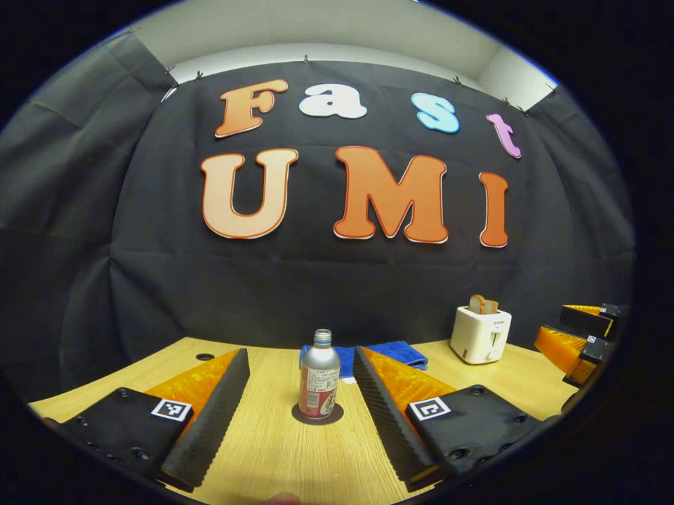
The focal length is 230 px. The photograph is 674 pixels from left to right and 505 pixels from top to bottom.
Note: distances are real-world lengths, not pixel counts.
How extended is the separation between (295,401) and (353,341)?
0.973ft

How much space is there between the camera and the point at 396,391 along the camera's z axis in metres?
0.085

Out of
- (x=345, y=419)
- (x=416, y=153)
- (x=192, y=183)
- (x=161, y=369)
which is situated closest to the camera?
(x=345, y=419)

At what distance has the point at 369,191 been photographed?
0.568m

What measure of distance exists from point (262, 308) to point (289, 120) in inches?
24.40

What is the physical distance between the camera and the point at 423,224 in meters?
0.587

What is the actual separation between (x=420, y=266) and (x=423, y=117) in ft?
1.876

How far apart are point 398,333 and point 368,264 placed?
25.3 cm

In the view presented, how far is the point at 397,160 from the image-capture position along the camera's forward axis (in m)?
0.585

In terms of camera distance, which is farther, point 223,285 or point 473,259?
point 473,259

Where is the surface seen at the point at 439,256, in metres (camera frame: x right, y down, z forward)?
(0.302, 0.011, 0.608)

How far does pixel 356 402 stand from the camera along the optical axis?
0.304m

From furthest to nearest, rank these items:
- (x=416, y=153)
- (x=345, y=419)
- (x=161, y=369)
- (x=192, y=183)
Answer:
1. (x=416, y=153)
2. (x=192, y=183)
3. (x=161, y=369)
4. (x=345, y=419)

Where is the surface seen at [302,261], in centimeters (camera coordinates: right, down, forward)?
(-8.5, 2.7, 55.5)

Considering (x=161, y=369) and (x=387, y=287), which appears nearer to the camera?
(x=161, y=369)

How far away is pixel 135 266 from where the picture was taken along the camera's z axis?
46.2 centimetres

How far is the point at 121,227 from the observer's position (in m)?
0.451

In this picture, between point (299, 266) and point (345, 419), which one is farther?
point (299, 266)

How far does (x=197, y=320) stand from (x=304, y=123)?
0.718m

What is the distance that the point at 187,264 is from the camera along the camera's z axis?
1.652ft

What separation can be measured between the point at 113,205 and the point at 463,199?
1115 mm

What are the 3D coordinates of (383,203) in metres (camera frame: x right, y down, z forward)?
(0.126, -0.147, 0.572)

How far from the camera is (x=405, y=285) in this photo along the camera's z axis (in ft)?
1.956
